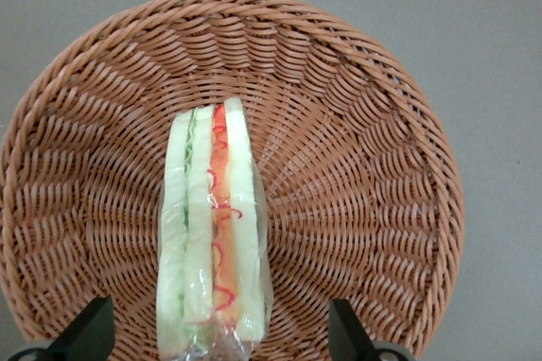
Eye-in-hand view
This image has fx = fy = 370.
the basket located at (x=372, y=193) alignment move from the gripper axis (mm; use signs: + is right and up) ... (100, 31)
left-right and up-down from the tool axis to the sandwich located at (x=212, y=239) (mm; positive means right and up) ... (-6, 27)
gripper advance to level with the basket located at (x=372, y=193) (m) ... 0.11
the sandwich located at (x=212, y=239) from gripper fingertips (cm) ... 3
